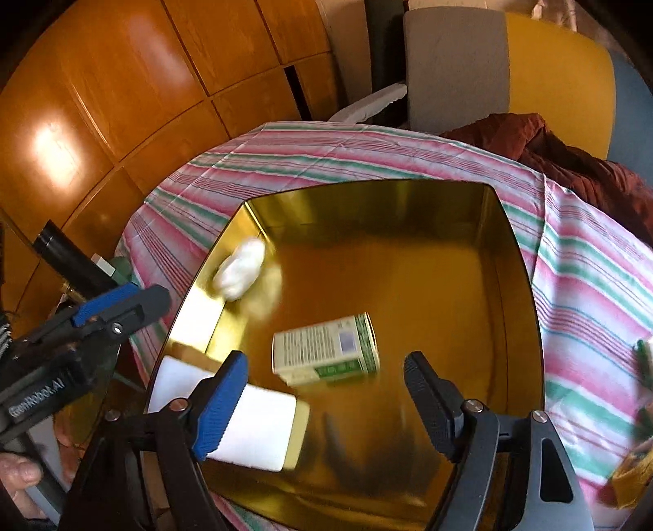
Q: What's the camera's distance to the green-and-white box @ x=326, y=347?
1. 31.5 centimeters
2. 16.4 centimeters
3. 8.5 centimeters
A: 2
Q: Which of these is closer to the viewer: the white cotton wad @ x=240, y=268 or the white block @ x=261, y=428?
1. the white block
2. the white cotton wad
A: 1
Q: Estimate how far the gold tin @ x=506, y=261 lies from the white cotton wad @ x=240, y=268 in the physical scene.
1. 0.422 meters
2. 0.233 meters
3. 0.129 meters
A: 2
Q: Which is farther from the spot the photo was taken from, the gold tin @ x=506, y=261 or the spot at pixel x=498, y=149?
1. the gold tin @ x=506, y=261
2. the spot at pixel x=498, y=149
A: 2
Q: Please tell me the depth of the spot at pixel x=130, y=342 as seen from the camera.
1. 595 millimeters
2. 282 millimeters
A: 2
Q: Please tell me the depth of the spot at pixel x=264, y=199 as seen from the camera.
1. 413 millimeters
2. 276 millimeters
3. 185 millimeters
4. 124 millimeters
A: 2
